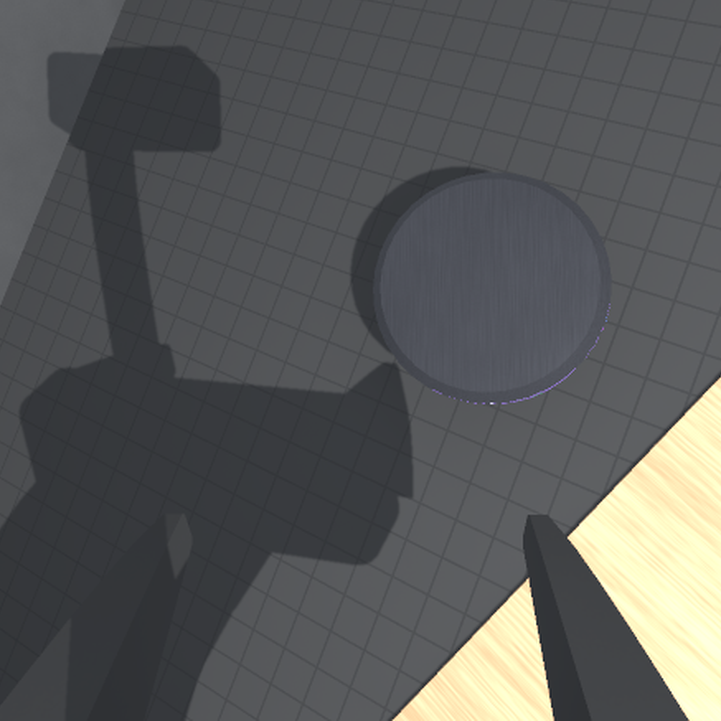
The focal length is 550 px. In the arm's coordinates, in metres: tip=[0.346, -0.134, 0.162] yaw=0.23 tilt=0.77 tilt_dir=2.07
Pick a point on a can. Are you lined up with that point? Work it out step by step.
Can: at (492, 287)
Where the gripper would land if it went straight down: (437, 471)
Error right in the picture ≈ 0.027 m
Error up in the picture ≈ 0.068 m
Picture right, in the arm's axes = (cos(yaw), sin(yaw)) = (cos(0.23), sin(0.23)) = (0.974, 0.228)
Picture up, in the arm's axes = (-sin(yaw), cos(yaw)) = (-0.228, 0.974)
Move = error right × picture right + error up × picture up = 0.027 × (0.974, 0.228) + 0.068 × (-0.228, 0.974) = (0.011, 0.072) m
Goal = tip + move = (0.346, -0.134) + (0.011, 0.072) = (0.357, -0.062) m
Length of the move = √(0.011² + 0.072²) = 0.073 m
Lined up (within 0.02 m)? 0.073 ≥ 0.02, so no
